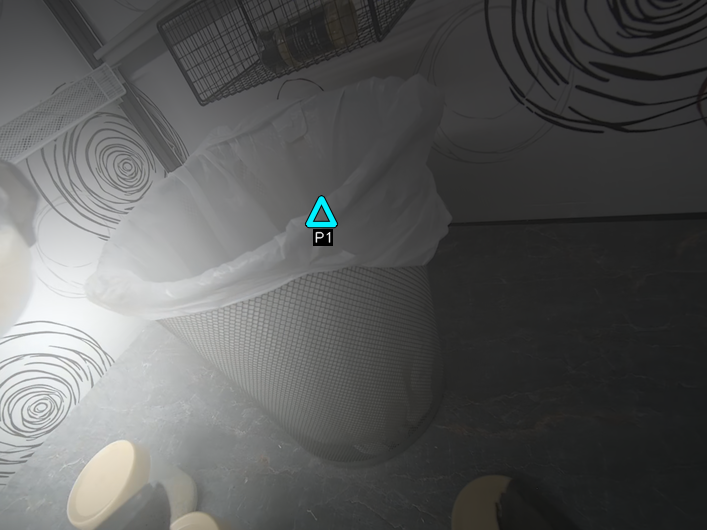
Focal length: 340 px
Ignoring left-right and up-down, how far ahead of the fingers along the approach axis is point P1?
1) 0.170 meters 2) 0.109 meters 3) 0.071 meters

2)

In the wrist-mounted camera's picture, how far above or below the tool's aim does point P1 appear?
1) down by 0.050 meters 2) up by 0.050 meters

2)

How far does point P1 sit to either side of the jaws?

left by 0.009 meters

